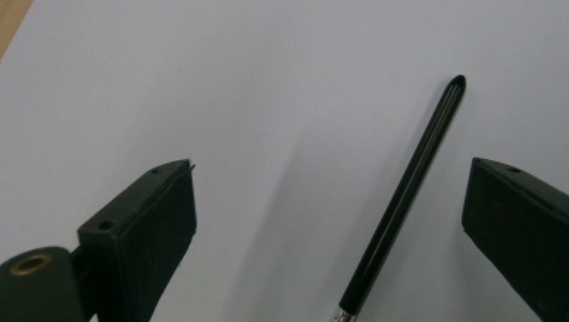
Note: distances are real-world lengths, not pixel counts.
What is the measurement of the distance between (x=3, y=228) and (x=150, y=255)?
17.7 centimetres

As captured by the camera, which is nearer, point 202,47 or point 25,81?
point 202,47

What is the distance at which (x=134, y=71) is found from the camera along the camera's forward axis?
18.3 cm

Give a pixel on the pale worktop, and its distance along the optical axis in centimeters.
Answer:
[277,68], 15.6 centimeters

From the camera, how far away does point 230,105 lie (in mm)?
160

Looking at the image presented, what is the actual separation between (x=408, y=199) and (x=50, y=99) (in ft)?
0.700

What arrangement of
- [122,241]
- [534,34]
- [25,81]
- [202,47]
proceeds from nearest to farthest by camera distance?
1. [122,241]
2. [534,34]
3. [202,47]
4. [25,81]

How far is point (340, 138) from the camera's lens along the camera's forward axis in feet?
0.457

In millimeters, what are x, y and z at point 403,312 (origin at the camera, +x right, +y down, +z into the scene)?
(45, 57, 119)

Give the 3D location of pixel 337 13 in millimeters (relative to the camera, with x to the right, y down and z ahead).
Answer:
(26, -71, 151)

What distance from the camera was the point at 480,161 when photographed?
87 mm

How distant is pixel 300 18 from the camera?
0.157 metres

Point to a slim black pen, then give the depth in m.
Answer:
[409,200], 0.124 m

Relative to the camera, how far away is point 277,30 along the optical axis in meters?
0.160

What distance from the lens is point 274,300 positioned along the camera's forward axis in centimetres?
13.5

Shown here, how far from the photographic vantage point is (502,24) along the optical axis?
127 millimetres

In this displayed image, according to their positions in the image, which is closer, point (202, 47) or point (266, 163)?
point (266, 163)

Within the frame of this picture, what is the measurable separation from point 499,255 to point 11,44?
0.297m

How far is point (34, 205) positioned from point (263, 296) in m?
0.146
